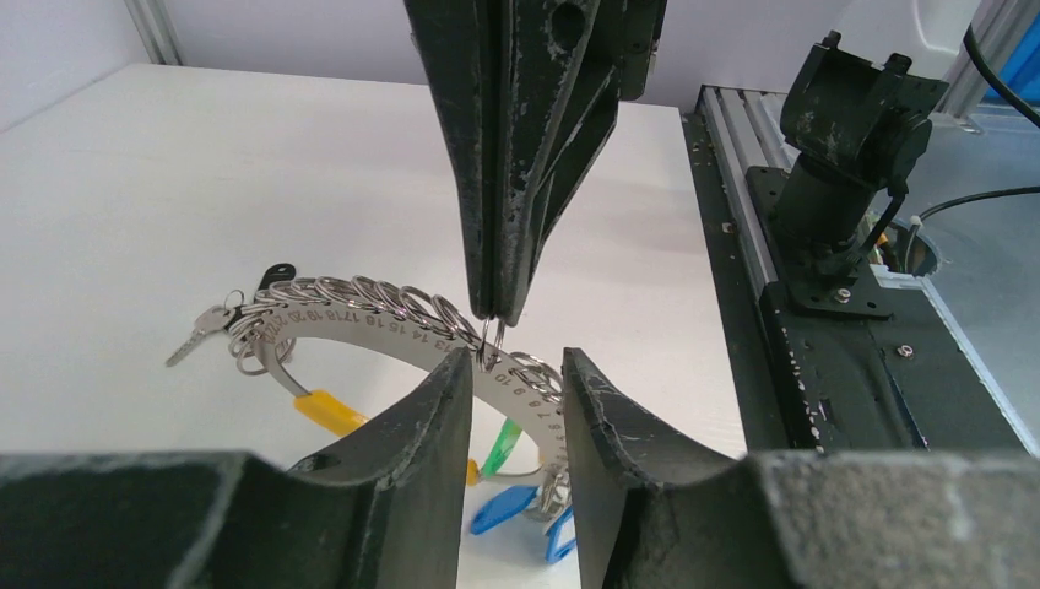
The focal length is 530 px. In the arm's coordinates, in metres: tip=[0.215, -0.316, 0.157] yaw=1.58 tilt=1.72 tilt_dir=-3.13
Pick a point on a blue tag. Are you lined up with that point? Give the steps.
Blue tag: at (510, 502)
Spot straight below the gripper: (514, 568)
Gap right in the picture: about -0.003 m
Gap up in the picture: about 0.024 m
Picture right, in the arm's axes = (cos(yaw), sin(yaw)) = (cos(1.58), sin(1.58)) = (-0.009, 1.000)
Picture up, in the arm's axes = (-sin(yaw), cos(yaw)) = (-1.000, -0.009)
Move = gap right * picture right + gap up * picture up = -0.003 * (-0.009, 1.000) + 0.024 * (-1.000, -0.009) = (-0.024, -0.003) m
Target = tip + move = (0.215, -0.316) + (-0.024, -0.003) = (0.191, -0.319) m
Length of the move = sqrt((-0.024)^2 + (-0.003)^2) = 0.024 m
Lined up (within 0.02 m)? 0.024 >= 0.02, so no
